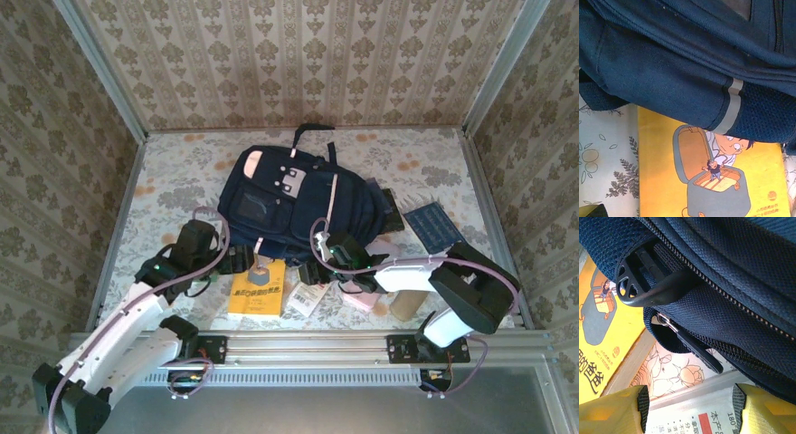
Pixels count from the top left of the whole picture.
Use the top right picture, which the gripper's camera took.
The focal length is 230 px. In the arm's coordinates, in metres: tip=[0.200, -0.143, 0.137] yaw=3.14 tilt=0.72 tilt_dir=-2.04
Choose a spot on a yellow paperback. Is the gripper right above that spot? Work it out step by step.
Yellow paperback: pixel (661, 183)
Spot straight below the gripper: (665, 193)
Gap right in the picture: about -0.003 m
Gap up in the picture: about 0.009 m
Picture right, in the arm's axes = (cos(yaw), sin(yaw)) = (cos(3.14), sin(3.14)) = (-1.000, 0.002)
Picture up, in the arm's axes = (-sin(yaw), cos(yaw)) = (-0.002, -1.000)
Move = gap right * picture right + gap up * picture up = -0.003 * (-1.000, 0.002) + 0.009 * (-0.002, -1.000) = (0.003, -0.009) m
Target = tip + move = (0.200, -0.143) + (0.003, -0.009) = (0.203, -0.152) m
Length of the move = sqrt(0.003^2 + (-0.009)^2) = 0.009 m
Lined up (within 0.02 m)? 0.009 < 0.02, so yes
